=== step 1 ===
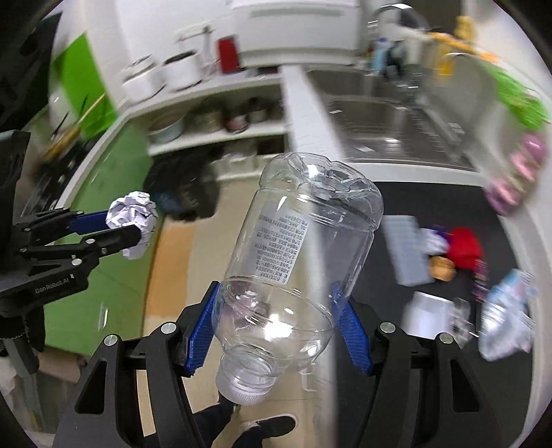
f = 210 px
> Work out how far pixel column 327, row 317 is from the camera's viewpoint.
90 mm
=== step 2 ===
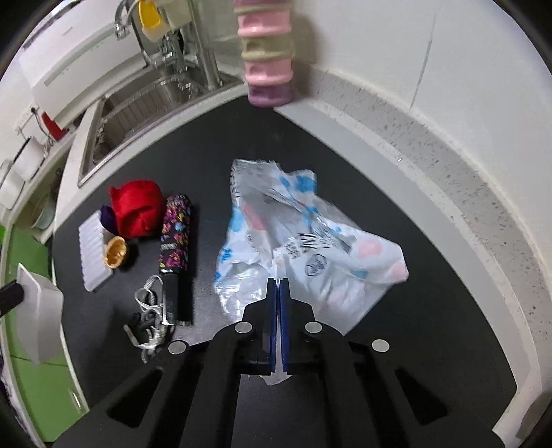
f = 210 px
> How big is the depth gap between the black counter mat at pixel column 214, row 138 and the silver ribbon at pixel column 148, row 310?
101 mm
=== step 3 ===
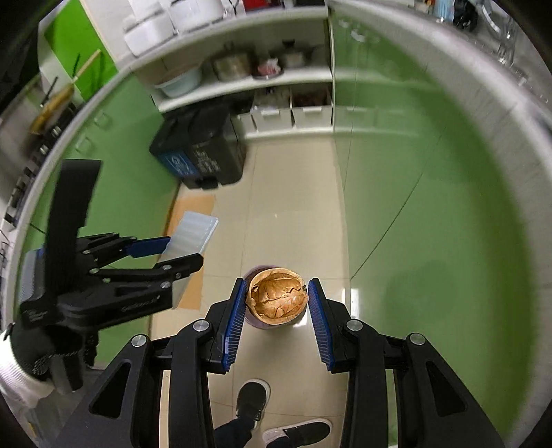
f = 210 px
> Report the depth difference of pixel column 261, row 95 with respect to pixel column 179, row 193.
-152 mm
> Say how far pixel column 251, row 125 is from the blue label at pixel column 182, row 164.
429 mm
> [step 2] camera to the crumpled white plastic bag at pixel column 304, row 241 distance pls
140 mm
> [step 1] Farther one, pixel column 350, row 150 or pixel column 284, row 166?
pixel column 350, row 150
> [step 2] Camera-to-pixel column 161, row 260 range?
168 mm
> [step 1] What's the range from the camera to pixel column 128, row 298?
911 mm
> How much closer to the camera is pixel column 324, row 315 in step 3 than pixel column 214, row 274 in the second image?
95 mm
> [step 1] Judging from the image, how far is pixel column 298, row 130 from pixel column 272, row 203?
397 mm
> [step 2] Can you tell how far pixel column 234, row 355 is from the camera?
63 mm
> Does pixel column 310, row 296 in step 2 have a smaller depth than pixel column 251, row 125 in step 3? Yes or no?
yes
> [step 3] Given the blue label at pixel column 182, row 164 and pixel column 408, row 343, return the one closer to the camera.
pixel column 408, row 343
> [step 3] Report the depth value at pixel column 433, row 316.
160 mm
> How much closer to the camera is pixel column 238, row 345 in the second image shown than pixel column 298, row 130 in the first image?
355 mm
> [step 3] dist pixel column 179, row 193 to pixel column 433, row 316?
1294 mm
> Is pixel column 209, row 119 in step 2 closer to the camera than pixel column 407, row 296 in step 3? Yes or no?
no
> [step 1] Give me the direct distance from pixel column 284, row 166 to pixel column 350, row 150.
339 mm
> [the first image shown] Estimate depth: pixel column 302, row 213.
89 mm
